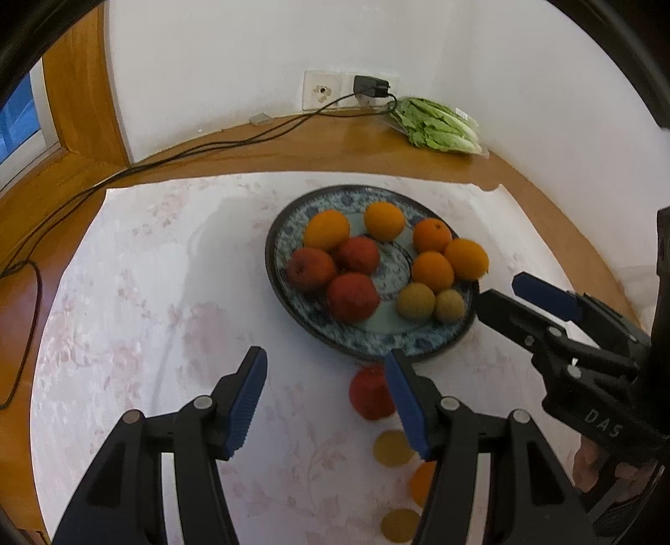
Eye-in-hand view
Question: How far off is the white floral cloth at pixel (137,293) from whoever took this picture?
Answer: 167 mm

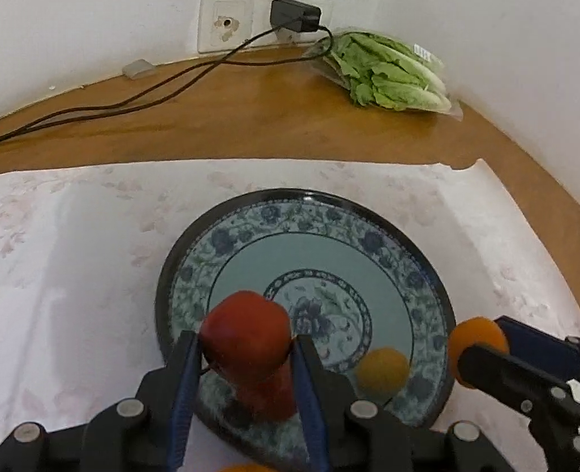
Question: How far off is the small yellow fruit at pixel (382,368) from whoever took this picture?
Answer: 156 mm

